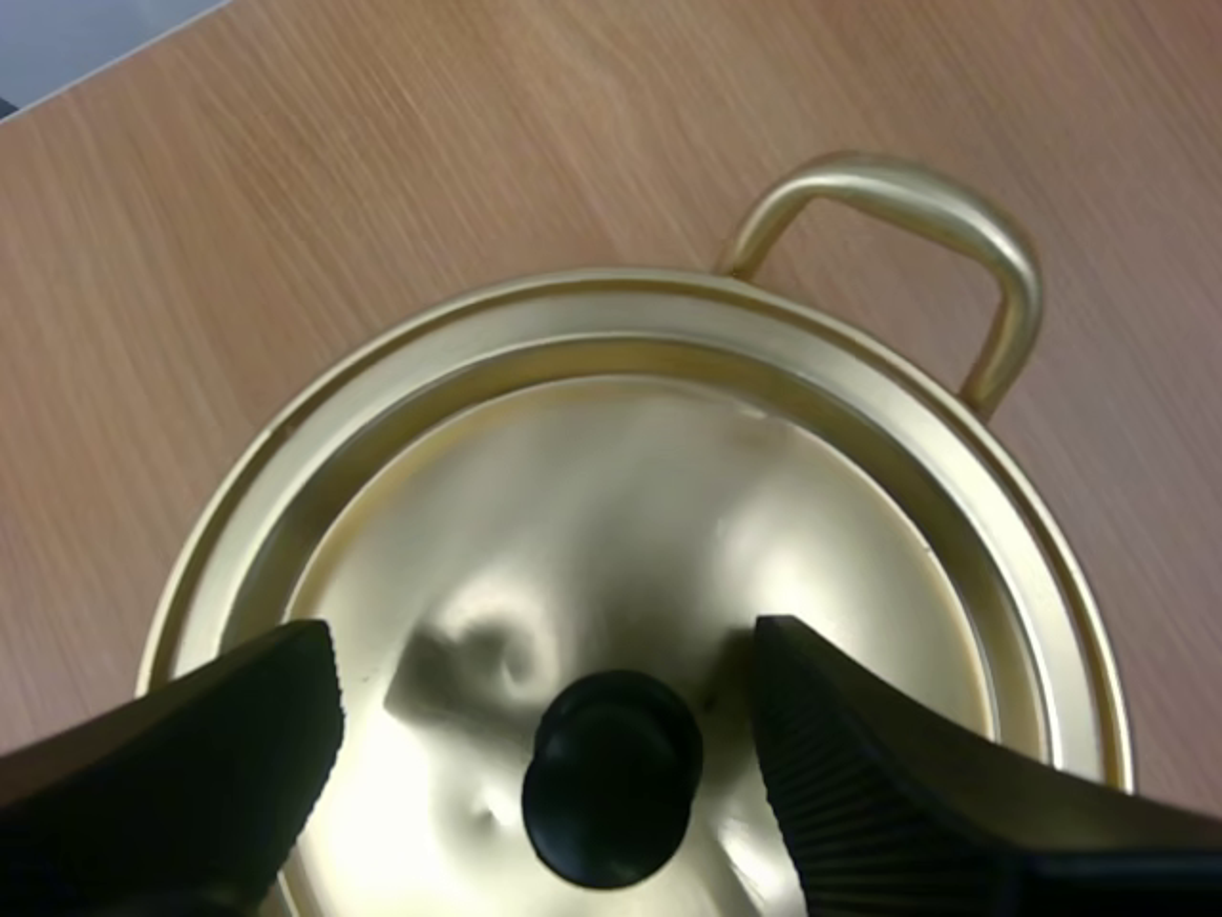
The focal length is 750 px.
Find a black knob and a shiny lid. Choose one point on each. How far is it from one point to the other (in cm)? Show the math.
Black knob: pixel (611, 774), depth ≈ 11.1 cm
Shiny lid: pixel (631, 478), depth ≈ 14.1 cm
Difference in the image plane ≈ 4.4 cm
Depth difference = 14.1 - 11.1 = 3.0 cm
Distance = √(difference in the image plane² + depth difference²) = √(4.4² + 3.0²) = 5.3 cm
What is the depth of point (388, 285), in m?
0.22
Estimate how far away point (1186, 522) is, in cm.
19.2
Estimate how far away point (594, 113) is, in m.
0.22
